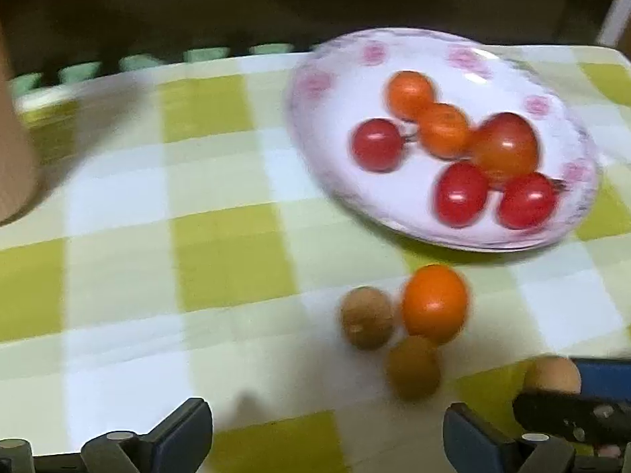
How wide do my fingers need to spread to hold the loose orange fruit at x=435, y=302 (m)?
0.031 m
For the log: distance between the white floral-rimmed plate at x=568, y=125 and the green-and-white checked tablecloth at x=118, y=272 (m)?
0.270 m
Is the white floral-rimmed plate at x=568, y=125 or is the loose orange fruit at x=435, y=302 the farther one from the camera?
the white floral-rimmed plate
